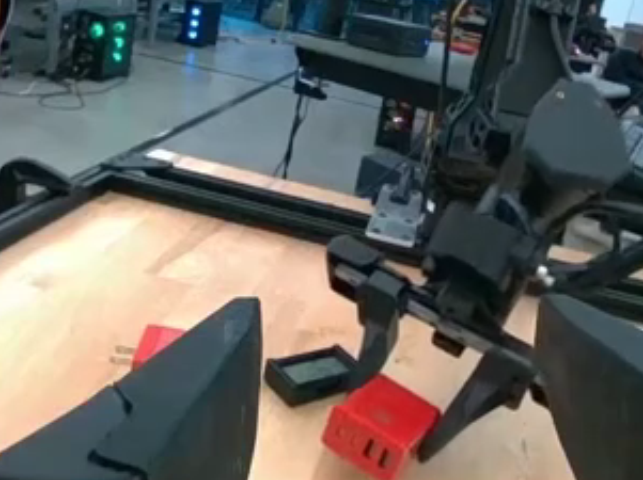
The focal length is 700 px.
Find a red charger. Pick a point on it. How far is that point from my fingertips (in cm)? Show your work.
Where the fingertips would meet: at (396, 320), depth: about 11.0 cm
Red charger: at (381, 423), depth: about 37.4 cm
Ahead = object depth - fingertip depth = 37.4 - 11.0 = 26.4 cm
Right of the fingertips: about 1.6 cm
Down from the fingertips: about 10.2 cm
Straight-line distance = sqrt(ahead^2 + right^2 + down^2) = sqrt(26.4^2 + 1.6^2 + 10.2^2) = 28.3 cm
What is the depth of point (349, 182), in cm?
336.1
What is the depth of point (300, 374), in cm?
46.0
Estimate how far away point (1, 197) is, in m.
0.670
